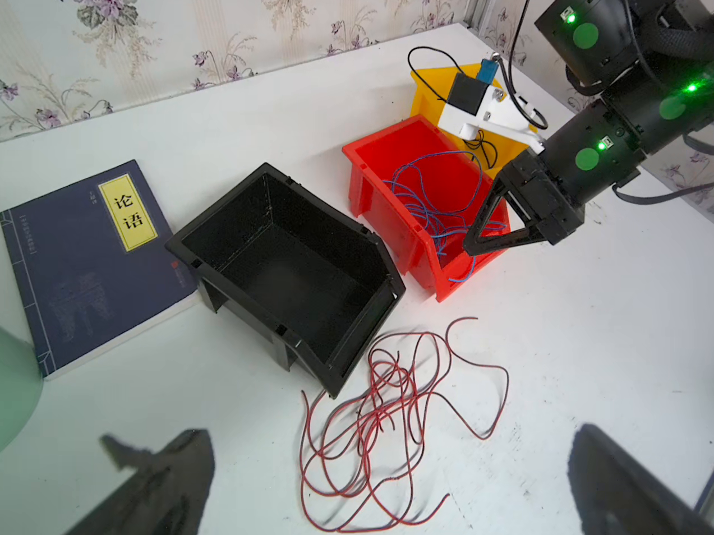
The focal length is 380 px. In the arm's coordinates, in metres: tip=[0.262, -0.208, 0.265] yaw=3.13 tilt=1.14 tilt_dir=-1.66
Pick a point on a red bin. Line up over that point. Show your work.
Red bin: pixel (404, 142)
Spot straight below the gripper: (335, 511)
Offset right in the image ≈ 0.049 m
Offset up in the image ≈ 0.346 m
Image right, in the arm's axes = (cos(yaw), sin(yaw)) = (cos(3.13), sin(3.13)) = (-1.000, 0.012)
Image up, in the arm's axes = (-sin(yaw), cos(yaw)) = (-0.012, -1.000)
Move = offset right × image right + offset up × image up = 0.049 × (-1.000, 0.012) + 0.346 × (-0.012, -1.000) = (-0.053, -0.345) m
New position = tip + move = (0.262, -0.208) + (-0.053, -0.345) = (0.209, -0.553) m
Length of the move = √((-0.053)² + (-0.345)²) = 0.349 m
Already lined up (within 0.02 m)? 0.349 ≥ 0.02, so no
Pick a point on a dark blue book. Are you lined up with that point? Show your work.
Dark blue book: pixel (101, 280)
Spot straight below the gripper: (335, 511)
Offset right in the image ≈ -0.234 m
Offset up in the image ≈ 0.163 m
Image right, in the arm's axes = (cos(yaw), sin(yaw)) = (cos(3.13), sin(3.13)) = (-1.000, 0.012)
Image up, in the arm's axes = (-sin(yaw), cos(yaw)) = (-0.012, -1.000)
Move = offset right × image right + offset up × image up = -0.234 × (-1.000, 0.012) + 0.163 × (-0.012, -1.000) = (0.232, -0.166) m
New position = tip + move = (0.262, -0.208) + (0.232, -0.166) = (0.494, -0.374) m
Length of the move = √(0.232² + (-0.166)²) = 0.285 m
Lined up (within 0.02 m)? 0.285 ≥ 0.02, so no
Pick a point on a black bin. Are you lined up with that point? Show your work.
Black bin: pixel (295, 266)
Spot straight below the gripper: (335, 511)
Offset right in the image ≈ -0.060 m
Offset up in the image ≈ 0.199 m
Image right, in the arm's axes = (cos(yaw), sin(yaw)) = (cos(3.13), sin(3.13)) = (-1.000, 0.012)
Image up, in the arm's axes = (-sin(yaw), cos(yaw)) = (-0.012, -1.000)
Move = offset right × image right + offset up × image up = -0.060 × (-1.000, 0.012) + 0.199 × (-0.012, -1.000) = (0.058, -0.200) m
New position = tip + move = (0.262, -0.208) + (0.058, -0.200) = (0.320, -0.408) m
Length of the move = √(0.058² + (-0.200)²) = 0.208 m
Lined up (within 0.02 m)? 0.208 ≥ 0.02, so no
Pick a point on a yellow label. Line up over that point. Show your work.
Yellow label: pixel (134, 226)
Spot straight below the gripper: (335, 511)
Offset right in the image ≈ -0.227 m
Offset up in the image ≈ 0.221 m
Image right, in the arm's axes = (cos(yaw), sin(yaw)) = (cos(3.13), sin(3.13)) = (-1.000, 0.012)
Image up, in the arm's axes = (-sin(yaw), cos(yaw)) = (-0.012, -1.000)
Move = offset right × image right + offset up × image up = -0.227 × (-1.000, 0.012) + 0.221 × (-0.012, -1.000) = (0.224, -0.224) m
New position = tip + move = (0.262, -0.208) + (0.224, -0.224) = (0.486, -0.432) m
Length of the move = √(0.224² + (-0.224)²) = 0.317 m
Already lined up (within 0.02 m)? 0.317 ≥ 0.02, so no
